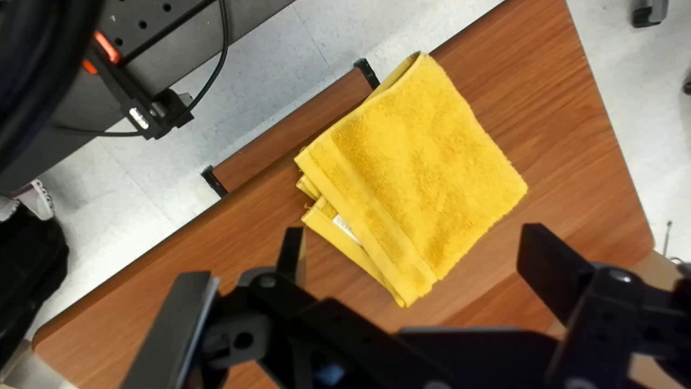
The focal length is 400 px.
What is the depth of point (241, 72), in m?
1.01
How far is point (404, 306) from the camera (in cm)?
40.0
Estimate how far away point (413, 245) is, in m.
0.39
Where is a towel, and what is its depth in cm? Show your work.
Pixel: (411, 180)
Edge pixels: (336, 246), (477, 122)
Apparent size = √((477 − 336)² + (246 − 122)²) = 188 px
Physical size ≈ 17.6 cm
Depth = focal length × physical size ÷ apparent size = 400 × 17.6 ÷ 188 = 37.4 cm
